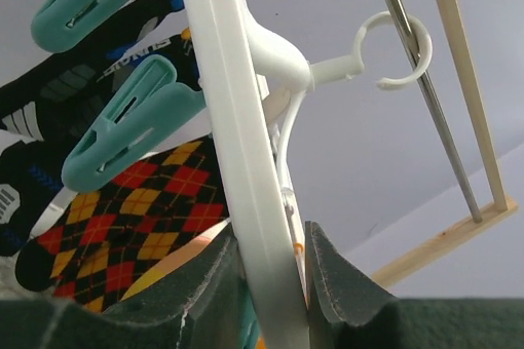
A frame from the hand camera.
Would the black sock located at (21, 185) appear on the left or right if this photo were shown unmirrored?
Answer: left
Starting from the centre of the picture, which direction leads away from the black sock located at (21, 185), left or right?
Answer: right
